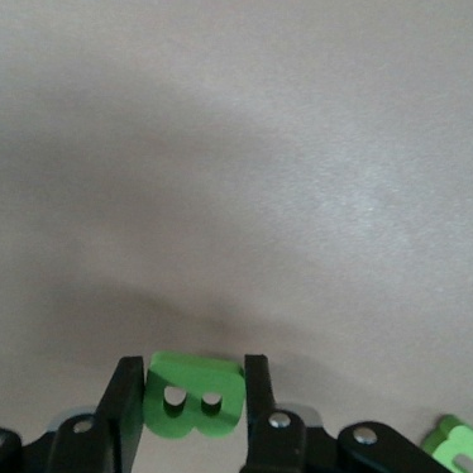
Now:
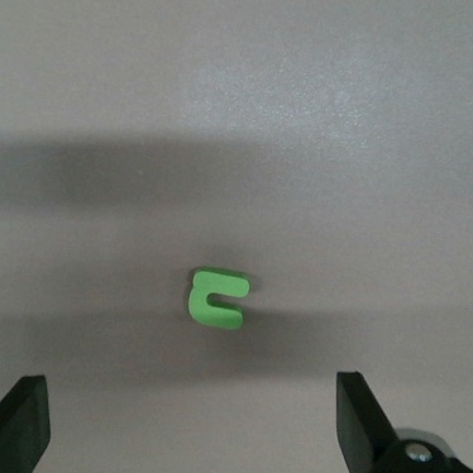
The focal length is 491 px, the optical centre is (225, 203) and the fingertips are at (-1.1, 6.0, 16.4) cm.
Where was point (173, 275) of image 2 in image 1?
[418, 412]
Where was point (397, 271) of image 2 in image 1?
out of view
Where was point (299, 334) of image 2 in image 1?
out of view
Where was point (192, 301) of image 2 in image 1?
[438, 453]
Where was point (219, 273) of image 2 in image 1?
out of view
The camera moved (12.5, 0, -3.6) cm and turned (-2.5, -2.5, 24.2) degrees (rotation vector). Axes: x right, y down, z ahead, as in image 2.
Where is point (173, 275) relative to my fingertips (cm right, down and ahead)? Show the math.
Same point in image 1: (418, 412)
Lens distortion: small
Without the rotation = (418, 412) rotated by (2.5, 2.5, -24.2) degrees = (505, 290)
Disparity in x = 505 - 173 = 332 px
Pixels from centre = 505 - 225 = 280 px
Depth = (focal length · move right - pixels from centre · move ahead) / disparity = (491 · 12.5 - 280 · (-3.6)) / 332 = (6137.5 - (-1008)) / 332 = 7145.5 / 332 = 21.5 cm
Right of the camera = (x - centre x) · depth / focal length = (173 - 225) · 21.5 / 491 = -2.3 cm
Down from the camera = (y - centre y) · depth / focal length = (275 - 203) · 21.5 / 491 = 3.2 cm
Offset = (right, down, depth) - fingertips = (-2.3, 3.2, 21.5) - (-1.1, 6.0, 16.4) = (-1.2, -2.8, 5.1) cm
Is that point where the fingertips would close? no
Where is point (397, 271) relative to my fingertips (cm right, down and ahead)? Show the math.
Same point in image 1: out of view, so can't triangulate
Estimated depth ≈ 21.4 cm
Right of the camera = (x - centre x) · depth / focal length = (397 - 225) · 21.4 / 491 = 7.5 cm
Down from the camera = (y - centre y) · depth / focal length = (271 - 203) · 21.4 / 491 = 3.0 cm
Offset = (right, down, depth) - fingertips = (7.5, 3.0, 21.4) - (-1.1, 6.0, 16.4) = (8.6, -3.0, 5.0) cm
Is that point where the fingertips would close? no
